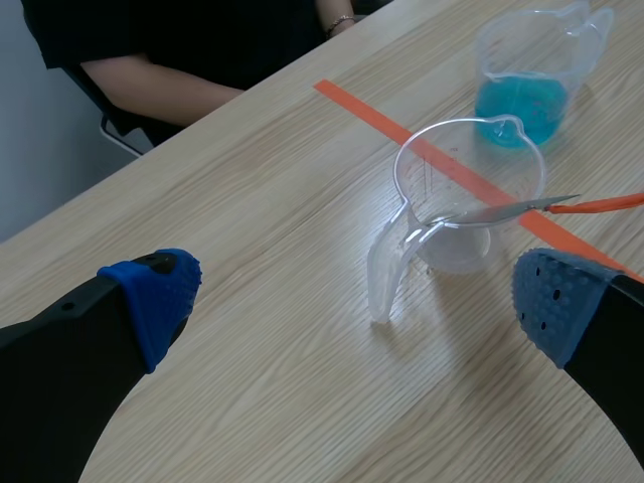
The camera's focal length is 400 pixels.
The surface at <379, 461> appears at a camera distance of 0.251 meters.
In this image, the depth of the surface at <39, 382> is roughly 0.065 meters.
Seen from the camera, the surface at <216, 118> lies at a depth of 0.473 meters.
Checking the surface at <115, 354> against the surface at <393, 455>, the one with less depth is the surface at <115, 354>.
The z-distance from the camera to the surface at <447, 97> is 0.423 meters.
The range from the camera to the surface at <355, 424> is 0.266 meters.
Measured in 3D, the distance from the surface at <447, 97> to the surface at <379, 461> is 0.359 meters.
The vector from the surface at <355, 424> to the surface at <39, 382> has a length of 0.233 meters.
